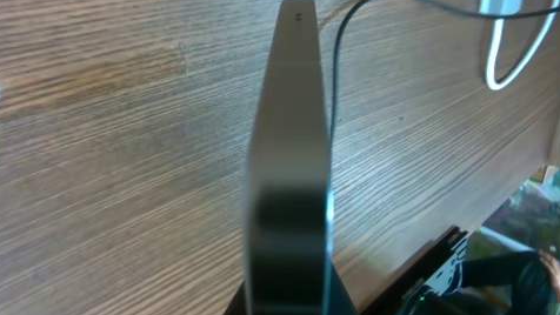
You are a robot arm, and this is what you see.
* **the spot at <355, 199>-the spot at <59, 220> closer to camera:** spot at <59, 220>
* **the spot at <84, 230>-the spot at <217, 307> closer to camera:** spot at <84, 230>
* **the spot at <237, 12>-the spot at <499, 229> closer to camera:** spot at <237, 12>
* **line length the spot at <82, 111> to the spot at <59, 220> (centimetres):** 5.9
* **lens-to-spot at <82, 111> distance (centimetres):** 18.9
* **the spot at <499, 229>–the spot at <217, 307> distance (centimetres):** 251.5
